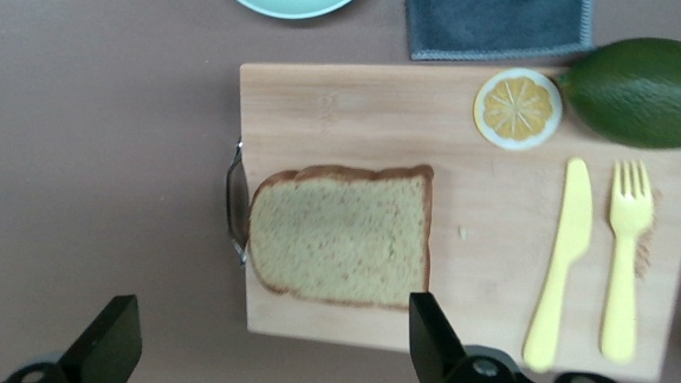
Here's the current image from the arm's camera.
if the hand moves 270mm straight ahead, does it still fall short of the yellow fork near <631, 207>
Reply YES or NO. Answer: NO.
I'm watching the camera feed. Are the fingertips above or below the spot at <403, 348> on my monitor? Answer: In the image, the fingertips are above the spot at <403, 348>.
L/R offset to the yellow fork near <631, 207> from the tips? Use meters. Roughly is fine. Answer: It comes to 0.24m to the right.
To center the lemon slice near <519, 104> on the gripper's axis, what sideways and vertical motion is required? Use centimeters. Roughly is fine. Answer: You'd move 16cm to the right and 6cm up.
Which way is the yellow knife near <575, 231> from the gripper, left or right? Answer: Looks like right.
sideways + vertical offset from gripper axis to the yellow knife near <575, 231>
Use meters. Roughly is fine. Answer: Move 0.21m to the right and 0.03m down.
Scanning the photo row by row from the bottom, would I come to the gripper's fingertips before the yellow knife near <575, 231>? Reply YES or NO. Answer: YES.
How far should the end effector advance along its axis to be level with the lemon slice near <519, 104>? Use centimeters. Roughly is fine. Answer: Roughly 16cm.
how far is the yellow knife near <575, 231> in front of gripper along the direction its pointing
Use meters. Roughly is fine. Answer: About 0.17m, forward only.
